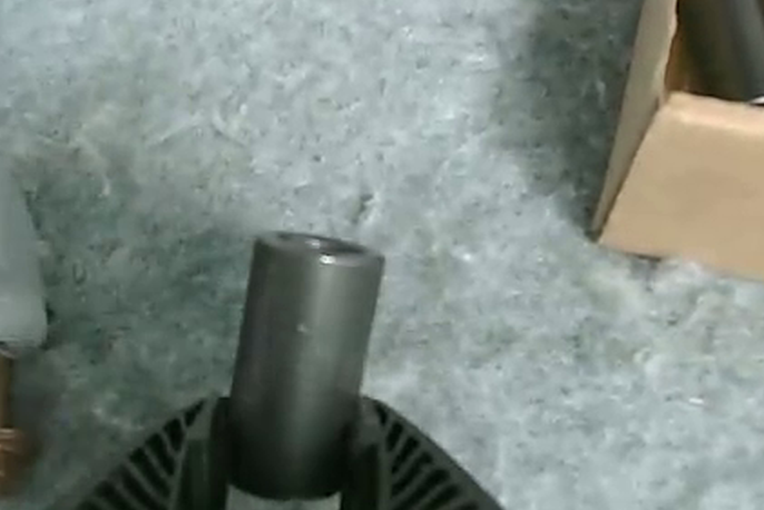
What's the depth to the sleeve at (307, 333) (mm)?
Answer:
About 122 mm.
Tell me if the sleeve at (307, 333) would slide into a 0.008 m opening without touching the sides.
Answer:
No.
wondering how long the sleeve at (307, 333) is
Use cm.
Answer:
About 4.1 cm.
